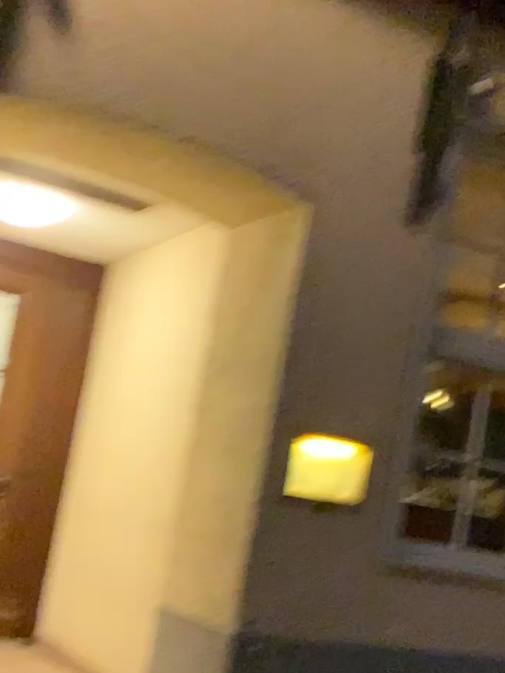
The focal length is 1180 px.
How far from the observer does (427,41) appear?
5.02m

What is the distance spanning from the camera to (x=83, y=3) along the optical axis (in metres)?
4.57

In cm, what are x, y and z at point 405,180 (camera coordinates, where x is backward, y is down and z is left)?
(-500, -66, -65)

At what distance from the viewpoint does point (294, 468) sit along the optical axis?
15.9 feet

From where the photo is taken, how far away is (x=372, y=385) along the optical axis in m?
4.90

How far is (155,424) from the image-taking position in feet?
16.2

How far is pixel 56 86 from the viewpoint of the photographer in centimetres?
453

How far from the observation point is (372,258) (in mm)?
4951

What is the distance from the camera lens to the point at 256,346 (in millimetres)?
4906

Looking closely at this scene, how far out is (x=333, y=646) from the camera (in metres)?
4.80

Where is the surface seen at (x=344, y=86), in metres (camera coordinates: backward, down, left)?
(-4.95, -1.03, -0.38)

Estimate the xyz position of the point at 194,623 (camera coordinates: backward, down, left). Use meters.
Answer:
(-4.71, 1.15, 0.23)
